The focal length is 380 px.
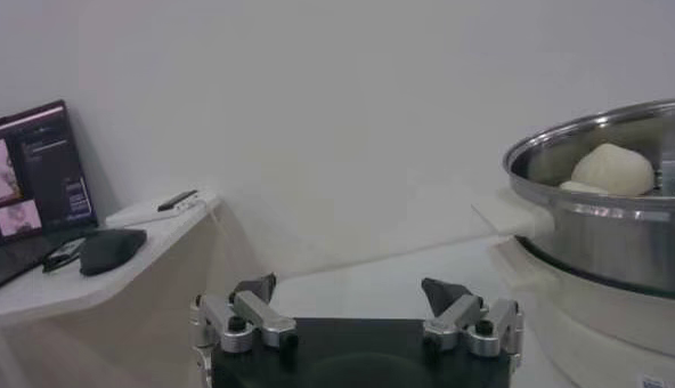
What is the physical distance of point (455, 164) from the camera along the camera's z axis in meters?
0.673

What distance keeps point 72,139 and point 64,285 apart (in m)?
0.376

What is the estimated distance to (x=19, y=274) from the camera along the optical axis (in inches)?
22.19

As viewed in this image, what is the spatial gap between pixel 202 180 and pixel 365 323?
2.083 feet

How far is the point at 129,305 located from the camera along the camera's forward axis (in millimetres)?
836

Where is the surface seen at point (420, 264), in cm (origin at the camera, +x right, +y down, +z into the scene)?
(14.8, 12.6, 67.5)

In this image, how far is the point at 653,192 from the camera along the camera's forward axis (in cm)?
40.6

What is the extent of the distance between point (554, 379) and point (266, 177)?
539mm

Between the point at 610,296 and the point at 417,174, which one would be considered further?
the point at 417,174

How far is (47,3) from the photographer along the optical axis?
673 mm

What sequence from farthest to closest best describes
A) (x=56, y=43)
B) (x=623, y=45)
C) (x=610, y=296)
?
(x=56, y=43) → (x=623, y=45) → (x=610, y=296)

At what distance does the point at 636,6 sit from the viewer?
1.844 feet

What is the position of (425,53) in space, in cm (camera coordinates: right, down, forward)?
(14.8, -23.6, 62.7)

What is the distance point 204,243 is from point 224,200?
106 millimetres

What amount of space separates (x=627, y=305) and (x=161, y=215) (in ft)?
2.076

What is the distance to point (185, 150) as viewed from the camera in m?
0.721

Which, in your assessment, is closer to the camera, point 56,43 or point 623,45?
point 623,45

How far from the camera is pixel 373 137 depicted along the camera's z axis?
2.217 ft

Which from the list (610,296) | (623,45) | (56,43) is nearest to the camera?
(610,296)

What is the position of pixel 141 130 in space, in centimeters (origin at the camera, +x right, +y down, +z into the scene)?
(-37.9, -12.2, 72.0)

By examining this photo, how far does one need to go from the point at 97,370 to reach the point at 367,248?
0.736m

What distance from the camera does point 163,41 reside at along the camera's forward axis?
2.196ft
